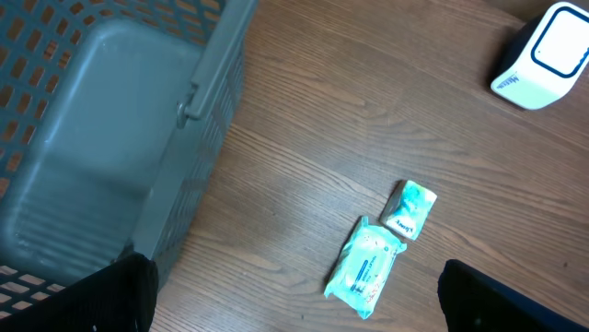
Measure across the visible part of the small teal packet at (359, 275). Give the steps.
Real size ≈ 11.8 cm
Endpoints: (346, 302), (384, 228)
Size in the image = √((384 − 346)² + (302 − 228)²) = 83 px
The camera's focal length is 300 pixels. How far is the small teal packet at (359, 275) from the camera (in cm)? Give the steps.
Depth = focal length × real size ÷ size in the image = 300 × 11.8 ÷ 83 = 42.7 cm
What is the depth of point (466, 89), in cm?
48.4
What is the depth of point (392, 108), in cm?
47.1
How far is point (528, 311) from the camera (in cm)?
6.3
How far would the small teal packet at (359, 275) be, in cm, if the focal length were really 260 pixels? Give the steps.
Depth = focal length × real size ÷ size in the image = 260 × 11.8 ÷ 83 = 37.0 cm
